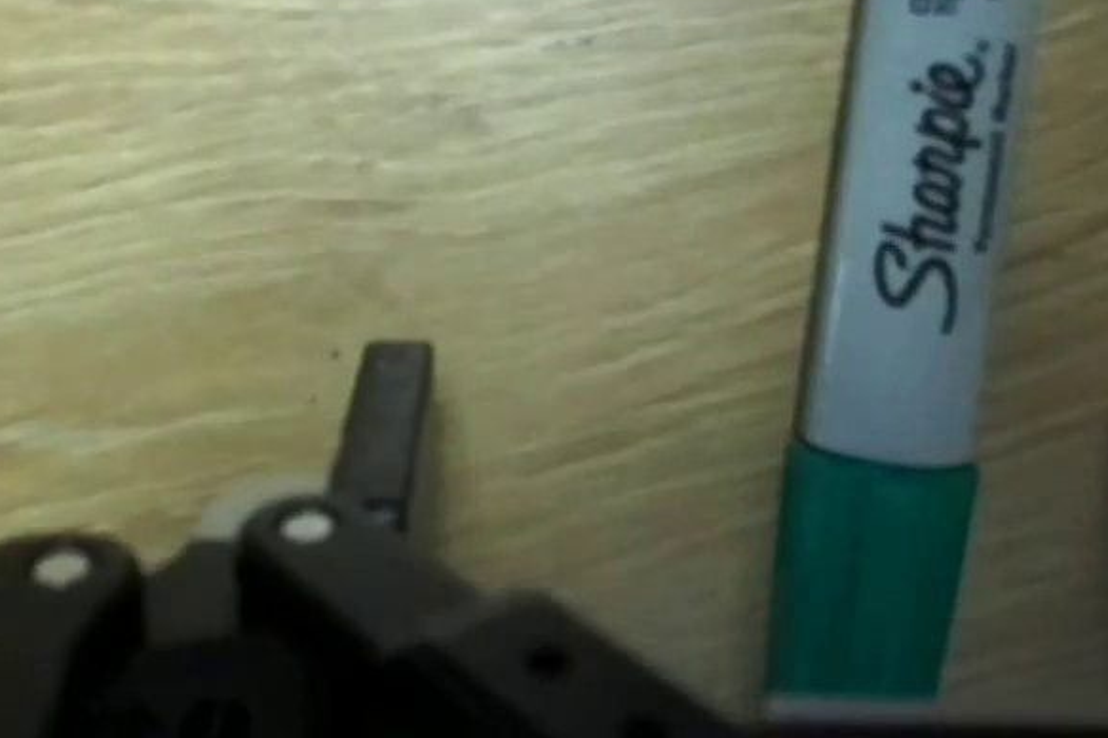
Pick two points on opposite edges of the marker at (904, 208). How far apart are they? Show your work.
Real size ≈ 2.0 cm
Endpoints: (827, 199), (1000, 221)
Size in pixels = √((1000 - 827)² + (221 - 199)²) = 174 px
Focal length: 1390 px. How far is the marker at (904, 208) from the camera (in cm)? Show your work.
Depth = focal length × real size / size in pixels = 1390 × 2.0 / 174 = 16.0 cm
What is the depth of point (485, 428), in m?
0.18
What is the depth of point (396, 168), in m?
0.17
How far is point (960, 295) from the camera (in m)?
0.16
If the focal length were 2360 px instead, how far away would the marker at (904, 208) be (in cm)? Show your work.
Depth = focal length × real size / size in pixels = 2360 × 2.0 / 174 = 27.1 cm
